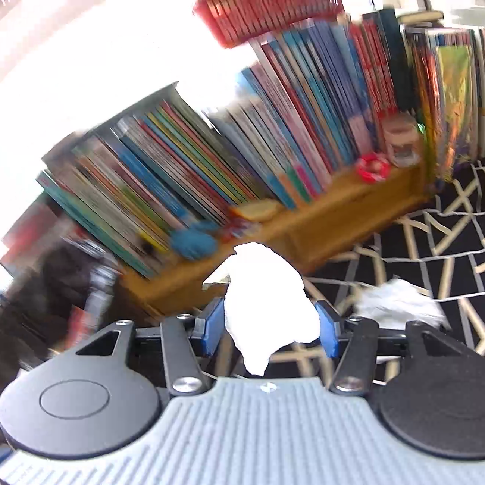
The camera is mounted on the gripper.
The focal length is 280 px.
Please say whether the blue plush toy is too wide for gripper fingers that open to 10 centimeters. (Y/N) N
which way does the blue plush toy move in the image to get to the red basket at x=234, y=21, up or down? up
